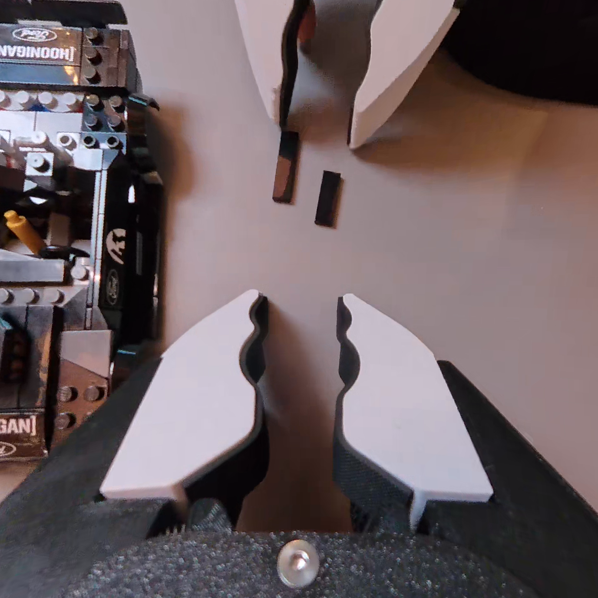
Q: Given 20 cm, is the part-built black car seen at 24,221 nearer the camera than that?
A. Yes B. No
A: A
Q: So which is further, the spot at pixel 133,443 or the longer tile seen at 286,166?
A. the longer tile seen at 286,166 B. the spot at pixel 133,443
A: A
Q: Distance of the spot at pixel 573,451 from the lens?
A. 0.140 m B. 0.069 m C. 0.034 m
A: A
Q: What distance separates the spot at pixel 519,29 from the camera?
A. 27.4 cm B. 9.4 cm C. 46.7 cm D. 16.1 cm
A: D
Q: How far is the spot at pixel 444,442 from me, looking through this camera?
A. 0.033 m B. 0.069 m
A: B
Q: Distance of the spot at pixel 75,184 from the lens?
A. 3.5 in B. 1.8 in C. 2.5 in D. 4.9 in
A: D
